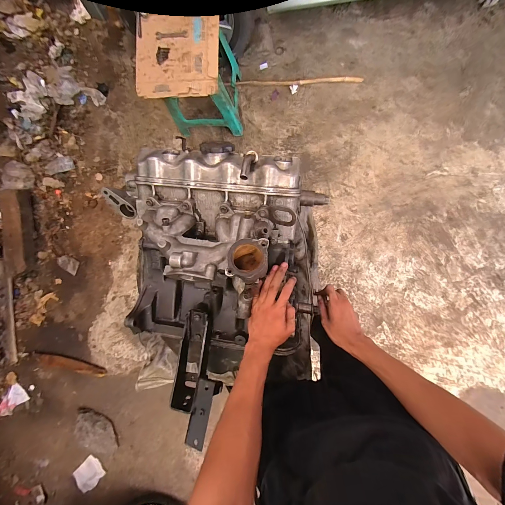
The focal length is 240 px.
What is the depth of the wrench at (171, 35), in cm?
83.2
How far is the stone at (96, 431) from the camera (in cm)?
130.6
